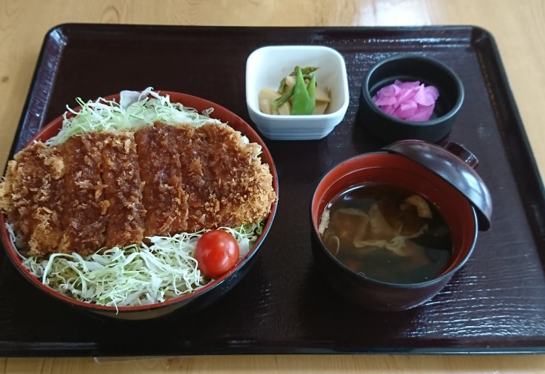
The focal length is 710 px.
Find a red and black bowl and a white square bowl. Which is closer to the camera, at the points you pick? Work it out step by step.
Red and black bowl: at (422, 181), depth: about 49.1 cm
White square bowl: at (281, 67), depth: about 58.3 cm
Depths: 49.1 < 58.3
Answer: red and black bowl
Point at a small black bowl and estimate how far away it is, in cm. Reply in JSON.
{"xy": [410, 74], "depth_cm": 57.9}
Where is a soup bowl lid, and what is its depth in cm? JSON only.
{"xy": [451, 171], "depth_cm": 45.8}
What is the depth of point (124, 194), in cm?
47.2
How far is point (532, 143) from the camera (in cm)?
57.3
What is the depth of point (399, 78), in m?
0.578
